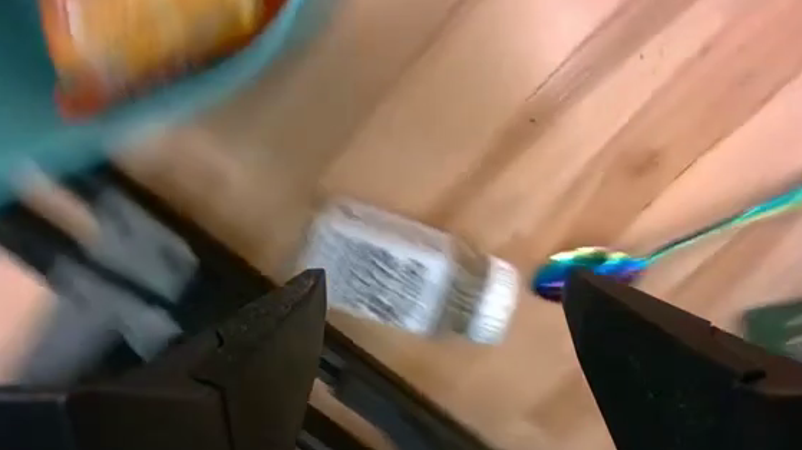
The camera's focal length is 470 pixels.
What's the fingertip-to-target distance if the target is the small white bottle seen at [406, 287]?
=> I'd put it at 11.0 centimeters.
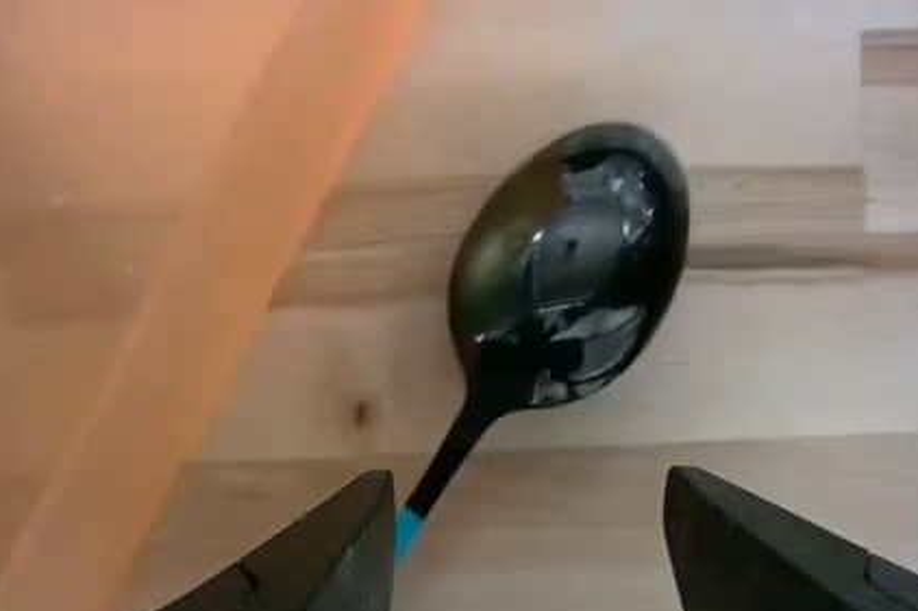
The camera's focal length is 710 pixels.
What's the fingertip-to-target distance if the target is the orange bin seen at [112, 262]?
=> I'd put it at 10.7 centimeters.
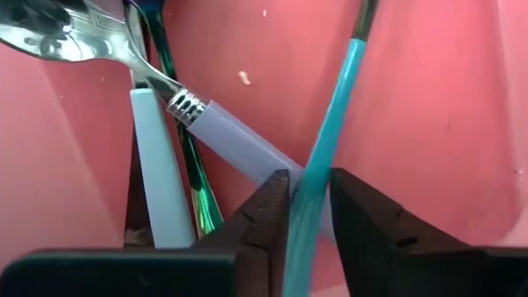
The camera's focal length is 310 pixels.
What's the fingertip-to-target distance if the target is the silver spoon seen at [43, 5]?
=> I'd put it at 9.3 centimeters.
